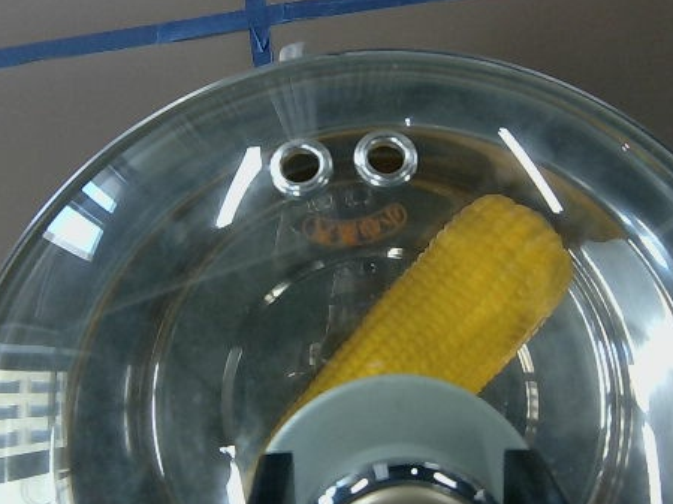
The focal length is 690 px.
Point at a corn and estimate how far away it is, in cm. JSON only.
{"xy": [494, 274], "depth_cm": 24.2}
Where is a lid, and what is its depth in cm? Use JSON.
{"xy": [174, 296], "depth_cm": 25.9}
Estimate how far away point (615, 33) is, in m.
0.342
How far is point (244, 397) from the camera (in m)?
0.296
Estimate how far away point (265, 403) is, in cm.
29.7
